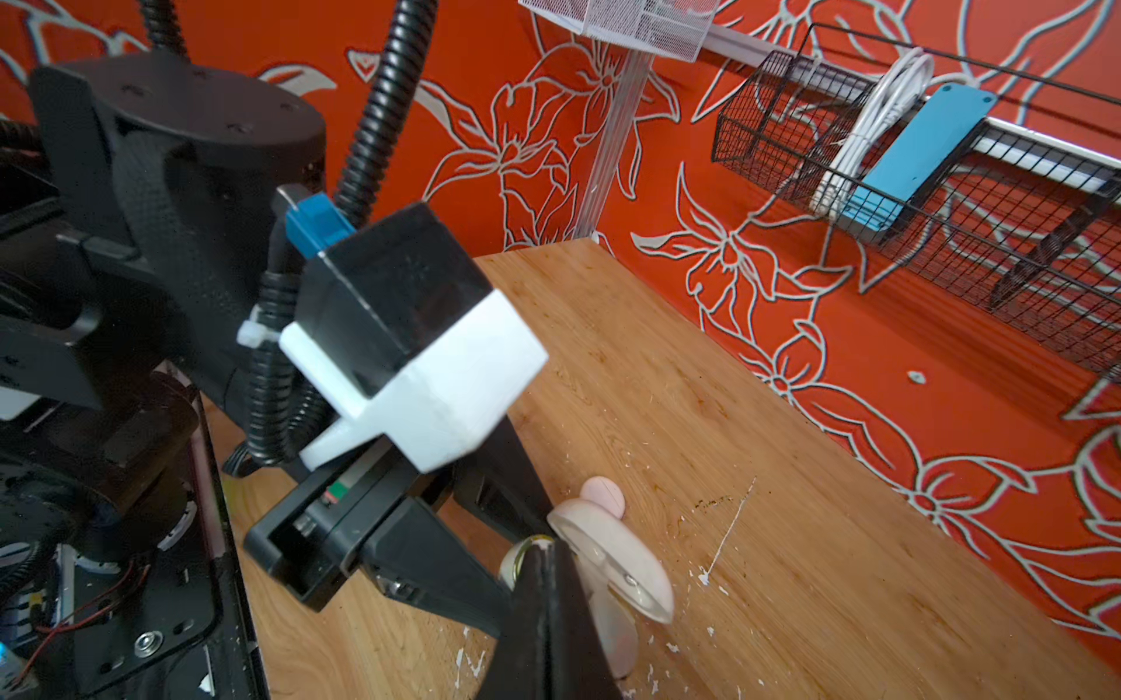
Q: Check whether the width of the lid is under 3.5 cm.
A: yes
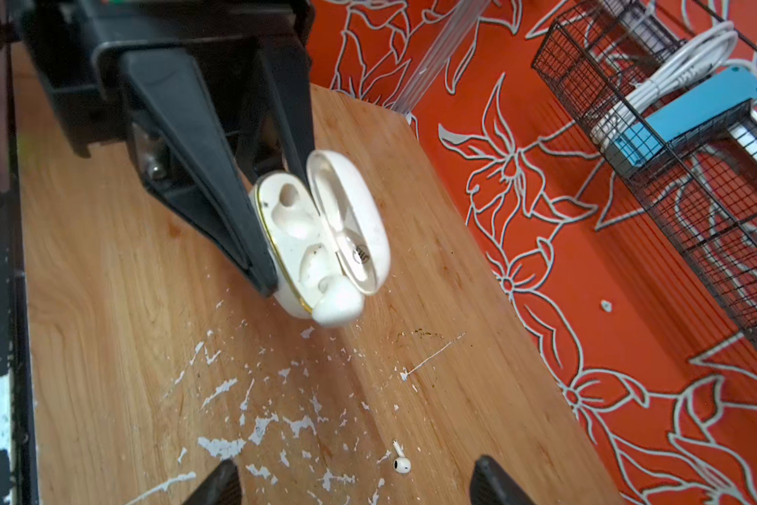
Q: Check whether the width of the pale earbud located at 340,306 is under 3.6 cm.
A: yes
